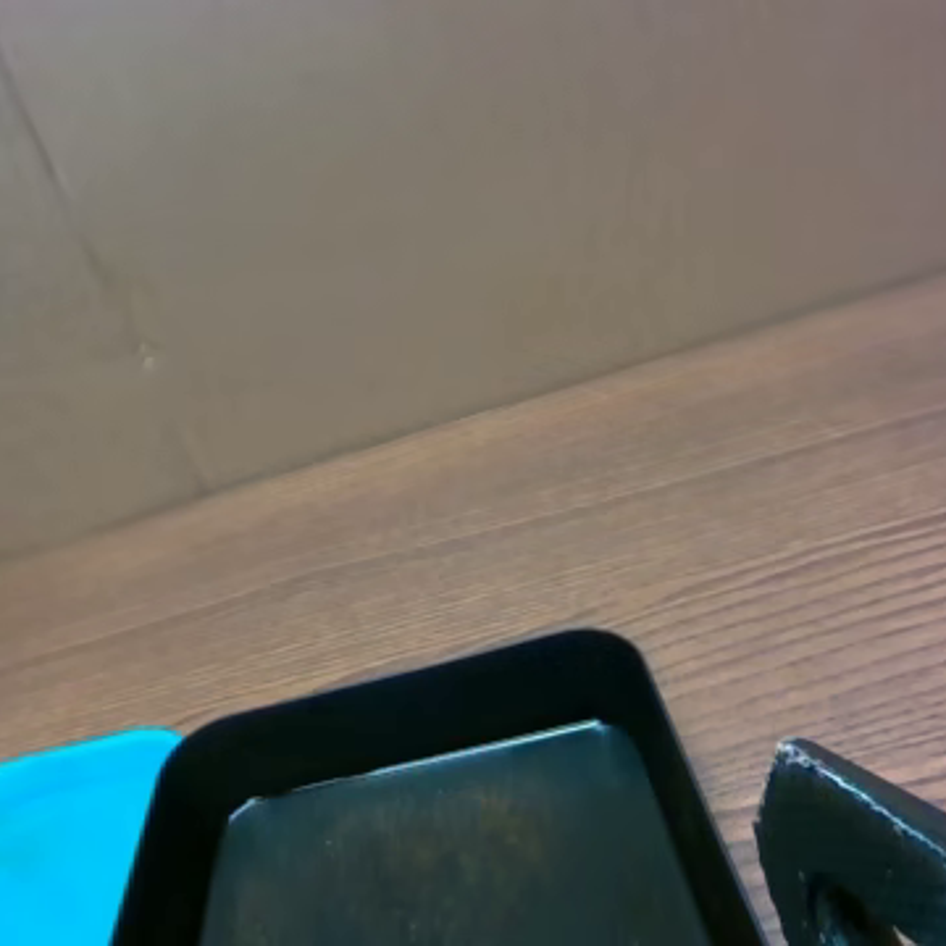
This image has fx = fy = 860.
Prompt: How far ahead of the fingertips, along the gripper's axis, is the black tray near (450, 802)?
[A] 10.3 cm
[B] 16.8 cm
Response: B

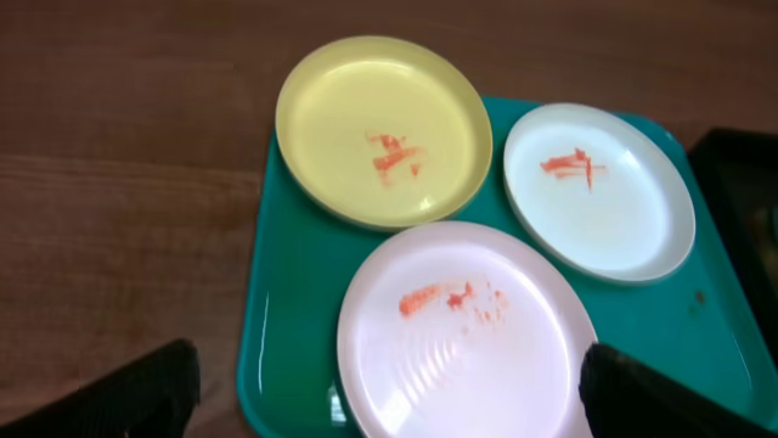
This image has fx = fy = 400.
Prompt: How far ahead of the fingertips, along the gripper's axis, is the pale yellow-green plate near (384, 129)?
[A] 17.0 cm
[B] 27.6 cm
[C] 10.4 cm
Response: B

